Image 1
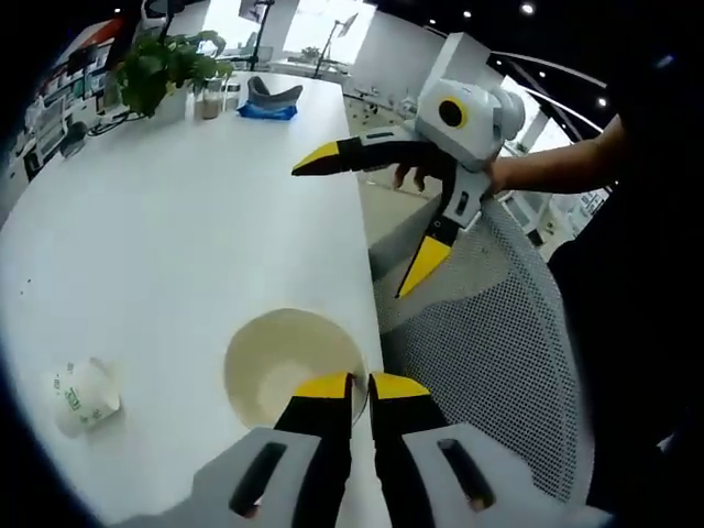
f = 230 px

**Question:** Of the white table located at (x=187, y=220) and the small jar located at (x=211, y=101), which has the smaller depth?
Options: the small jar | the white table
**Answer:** the white table

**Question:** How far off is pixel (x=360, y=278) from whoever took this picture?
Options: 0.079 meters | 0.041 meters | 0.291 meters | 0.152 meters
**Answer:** 0.291 meters

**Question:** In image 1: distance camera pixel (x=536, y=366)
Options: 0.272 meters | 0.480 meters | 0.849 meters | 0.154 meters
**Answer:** 0.154 meters

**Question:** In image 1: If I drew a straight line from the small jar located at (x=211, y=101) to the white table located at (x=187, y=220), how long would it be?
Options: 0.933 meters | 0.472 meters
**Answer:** 0.472 meters

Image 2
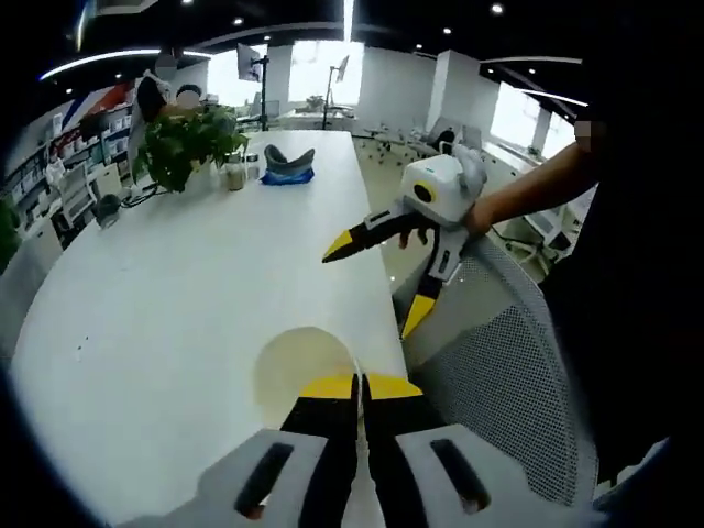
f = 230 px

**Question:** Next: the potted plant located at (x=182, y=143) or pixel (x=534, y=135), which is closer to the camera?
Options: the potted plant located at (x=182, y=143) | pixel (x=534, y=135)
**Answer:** the potted plant located at (x=182, y=143)

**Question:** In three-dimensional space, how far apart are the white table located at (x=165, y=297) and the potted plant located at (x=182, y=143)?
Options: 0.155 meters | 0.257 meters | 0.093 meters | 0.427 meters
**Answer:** 0.427 meters

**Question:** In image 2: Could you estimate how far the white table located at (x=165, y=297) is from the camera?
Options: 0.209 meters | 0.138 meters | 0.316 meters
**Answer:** 0.316 meters

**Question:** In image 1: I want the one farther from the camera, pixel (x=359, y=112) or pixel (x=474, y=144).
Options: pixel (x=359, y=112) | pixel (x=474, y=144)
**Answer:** pixel (x=359, y=112)

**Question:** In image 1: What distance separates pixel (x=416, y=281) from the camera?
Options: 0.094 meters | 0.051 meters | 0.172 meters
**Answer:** 0.172 meters

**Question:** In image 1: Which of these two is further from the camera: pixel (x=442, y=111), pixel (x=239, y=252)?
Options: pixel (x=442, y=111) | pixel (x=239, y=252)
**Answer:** pixel (x=239, y=252)

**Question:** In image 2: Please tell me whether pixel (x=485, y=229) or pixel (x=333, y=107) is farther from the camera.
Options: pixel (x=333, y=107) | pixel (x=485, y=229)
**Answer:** pixel (x=333, y=107)

